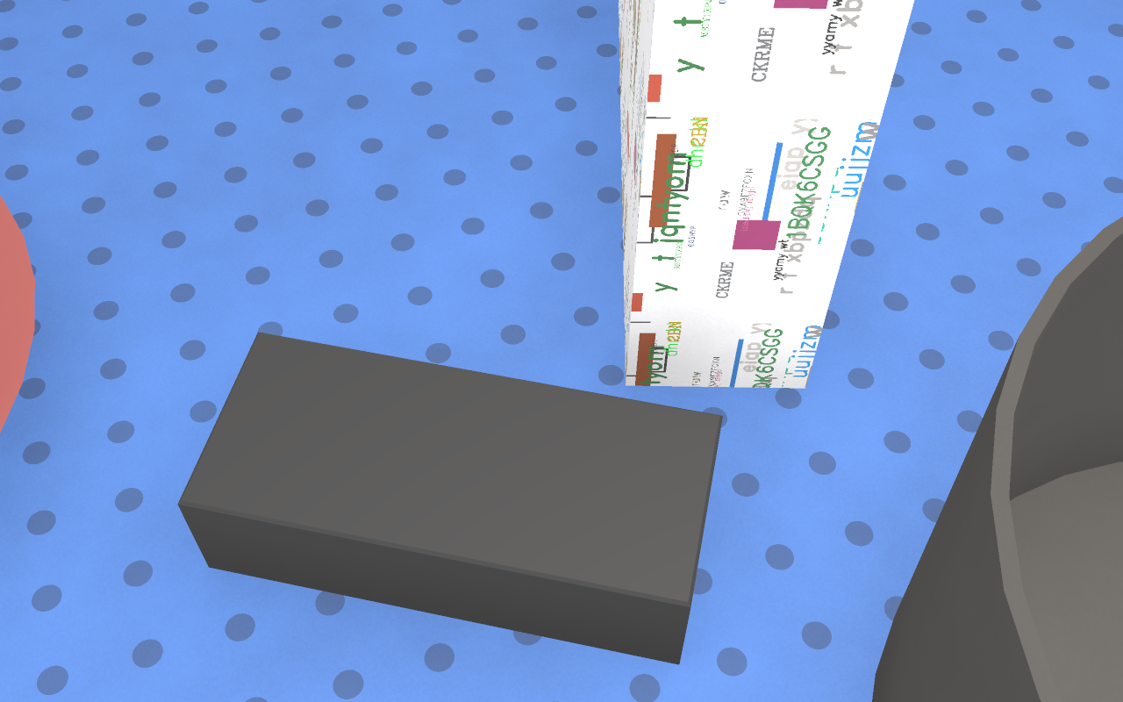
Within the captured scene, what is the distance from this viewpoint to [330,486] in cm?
29.4

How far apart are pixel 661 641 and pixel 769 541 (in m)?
0.047

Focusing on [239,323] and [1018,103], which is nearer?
[239,323]

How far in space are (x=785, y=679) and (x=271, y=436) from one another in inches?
5.54

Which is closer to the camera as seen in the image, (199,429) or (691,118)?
(691,118)

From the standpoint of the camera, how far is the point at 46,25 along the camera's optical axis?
45.3cm

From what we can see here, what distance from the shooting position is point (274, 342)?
1.052ft

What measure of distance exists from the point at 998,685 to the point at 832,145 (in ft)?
0.425

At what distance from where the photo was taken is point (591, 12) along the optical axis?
458mm

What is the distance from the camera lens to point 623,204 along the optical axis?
1.275ft

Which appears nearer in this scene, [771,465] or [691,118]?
[691,118]

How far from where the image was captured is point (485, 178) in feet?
1.330

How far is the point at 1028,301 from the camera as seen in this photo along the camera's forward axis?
374mm

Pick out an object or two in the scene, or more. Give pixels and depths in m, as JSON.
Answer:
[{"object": "box", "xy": [458, 494], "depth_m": 0.293}]

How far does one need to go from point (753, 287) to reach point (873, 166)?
116 mm

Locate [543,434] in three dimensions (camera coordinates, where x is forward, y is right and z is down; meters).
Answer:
(0.304, -0.004, 0.021)

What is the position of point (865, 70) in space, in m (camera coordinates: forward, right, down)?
(0.260, 0.065, -0.060)

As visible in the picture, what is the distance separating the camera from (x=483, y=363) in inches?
14.15
